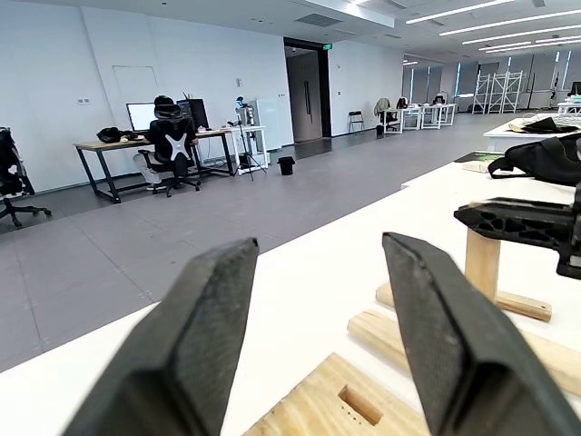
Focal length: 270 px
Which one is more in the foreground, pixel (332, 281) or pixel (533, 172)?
pixel (332, 281)

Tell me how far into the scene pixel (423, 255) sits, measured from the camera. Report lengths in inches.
2.8 inches

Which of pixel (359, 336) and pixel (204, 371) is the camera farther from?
pixel (359, 336)

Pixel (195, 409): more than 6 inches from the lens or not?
no

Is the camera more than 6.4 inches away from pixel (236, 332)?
no

